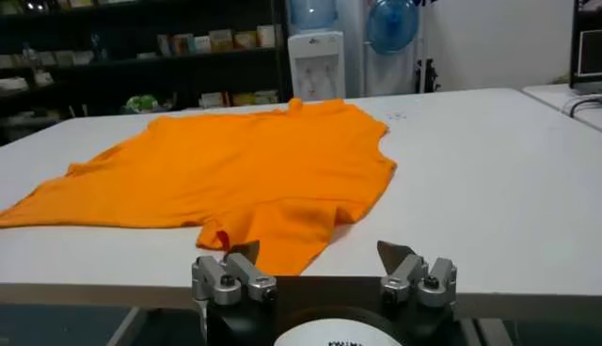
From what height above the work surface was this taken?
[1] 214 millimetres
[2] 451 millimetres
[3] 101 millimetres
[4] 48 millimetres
1
